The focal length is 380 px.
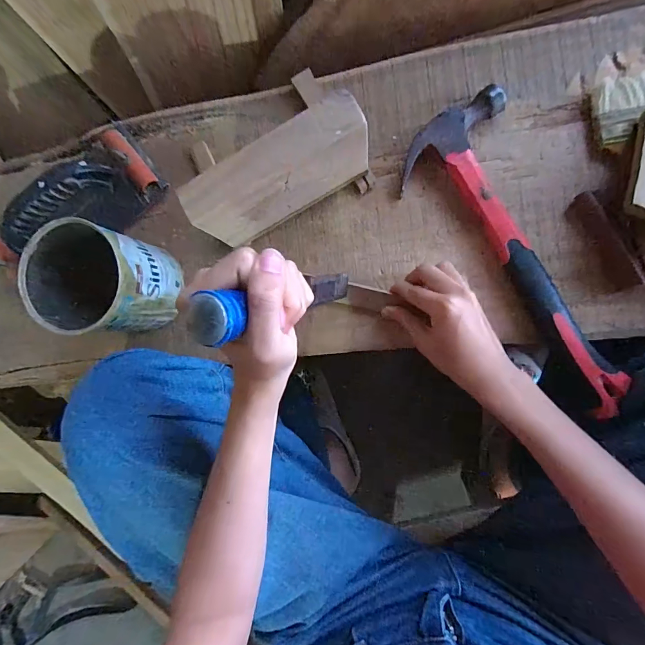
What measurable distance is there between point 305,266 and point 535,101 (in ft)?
0.95

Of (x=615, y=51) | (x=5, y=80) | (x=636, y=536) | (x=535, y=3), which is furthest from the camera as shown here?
(x=5, y=80)

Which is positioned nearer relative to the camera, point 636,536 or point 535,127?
point 636,536

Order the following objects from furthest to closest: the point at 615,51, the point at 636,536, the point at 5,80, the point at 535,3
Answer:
the point at 5,80 → the point at 535,3 → the point at 615,51 → the point at 636,536

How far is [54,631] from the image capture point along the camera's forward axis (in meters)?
0.81

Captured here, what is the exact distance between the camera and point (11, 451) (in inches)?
29.27

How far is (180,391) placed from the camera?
0.36 meters

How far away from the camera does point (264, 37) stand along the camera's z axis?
18.23 inches

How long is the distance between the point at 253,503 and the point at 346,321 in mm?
200

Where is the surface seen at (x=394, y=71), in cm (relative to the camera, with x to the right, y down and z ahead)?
(7.6, -26.8, 40.3)

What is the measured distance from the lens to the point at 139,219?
1.448ft

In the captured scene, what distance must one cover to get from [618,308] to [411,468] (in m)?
0.47

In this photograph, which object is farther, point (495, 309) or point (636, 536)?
point (495, 309)

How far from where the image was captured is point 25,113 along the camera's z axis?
23.05 inches

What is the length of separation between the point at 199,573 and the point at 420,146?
426 millimetres

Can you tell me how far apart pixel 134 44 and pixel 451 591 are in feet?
2.36

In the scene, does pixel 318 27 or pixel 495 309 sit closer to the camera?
pixel 495 309

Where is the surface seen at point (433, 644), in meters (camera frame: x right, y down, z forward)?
(0.096, 0.278, 0.326)

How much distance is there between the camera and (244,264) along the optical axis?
20.3cm

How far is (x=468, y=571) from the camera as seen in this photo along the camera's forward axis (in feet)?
1.28

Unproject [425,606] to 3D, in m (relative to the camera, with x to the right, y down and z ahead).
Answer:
(0.093, 0.257, 0.342)

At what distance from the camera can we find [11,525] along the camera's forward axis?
0.74m

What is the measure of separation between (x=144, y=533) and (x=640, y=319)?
0.51 m
